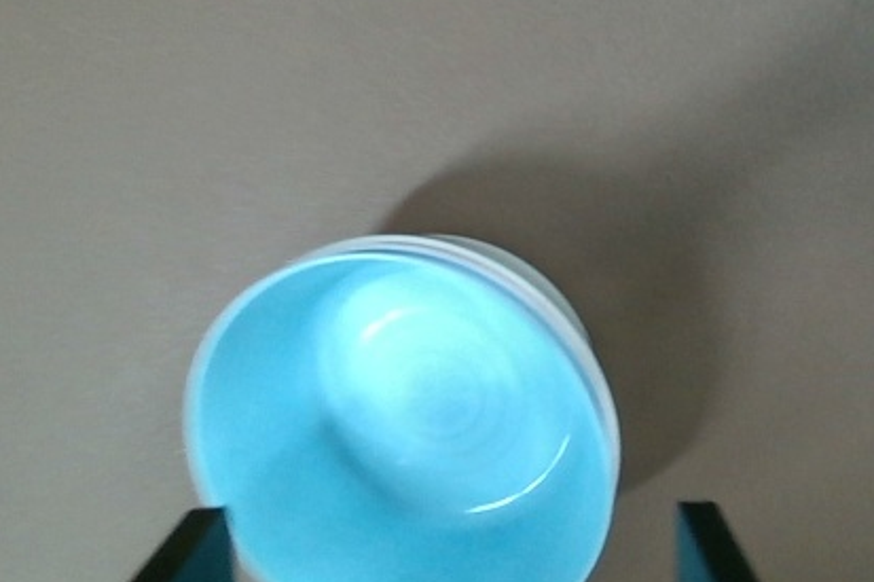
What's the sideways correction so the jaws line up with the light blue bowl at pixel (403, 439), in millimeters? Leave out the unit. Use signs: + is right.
-20
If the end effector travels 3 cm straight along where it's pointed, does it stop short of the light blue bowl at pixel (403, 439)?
yes
